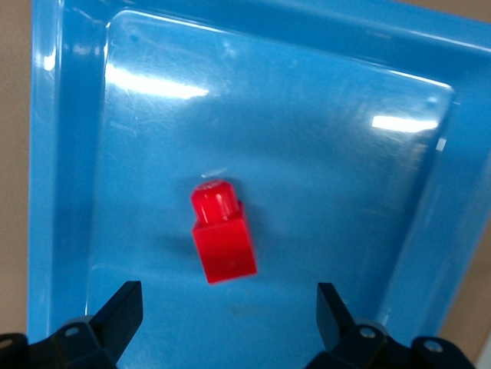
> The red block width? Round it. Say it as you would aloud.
Three centimetres
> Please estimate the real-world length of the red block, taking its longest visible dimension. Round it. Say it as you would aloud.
Six centimetres
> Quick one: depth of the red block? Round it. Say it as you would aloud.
Seventeen centimetres
